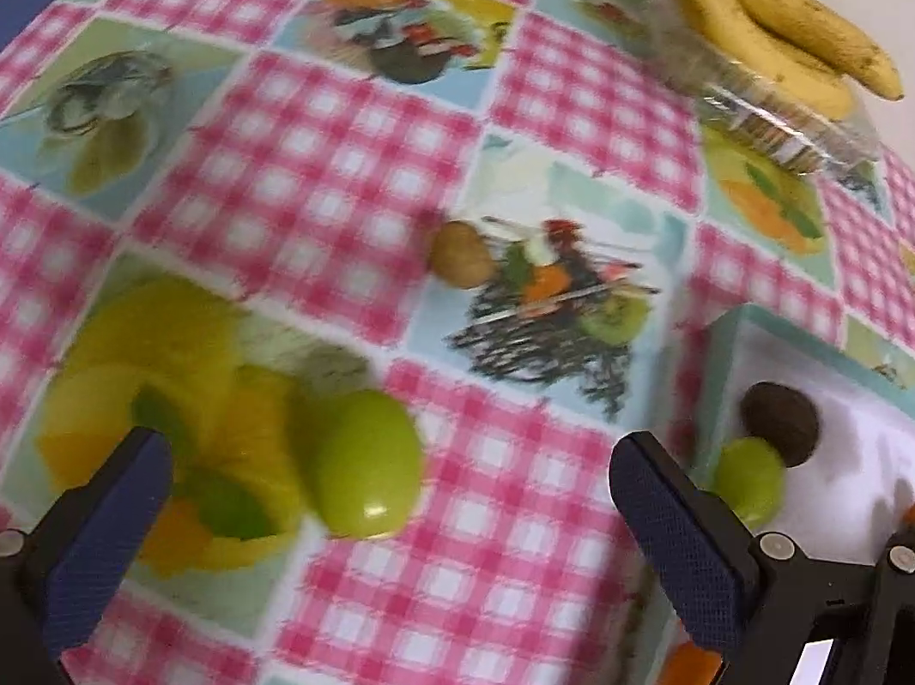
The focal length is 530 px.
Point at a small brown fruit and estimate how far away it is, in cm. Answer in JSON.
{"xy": [461, 259], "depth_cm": 18.8}
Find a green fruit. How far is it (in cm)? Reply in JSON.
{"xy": [747, 480], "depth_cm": 14.2}
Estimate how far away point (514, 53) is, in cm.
26.2
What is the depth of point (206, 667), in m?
0.132
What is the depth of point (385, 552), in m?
0.159
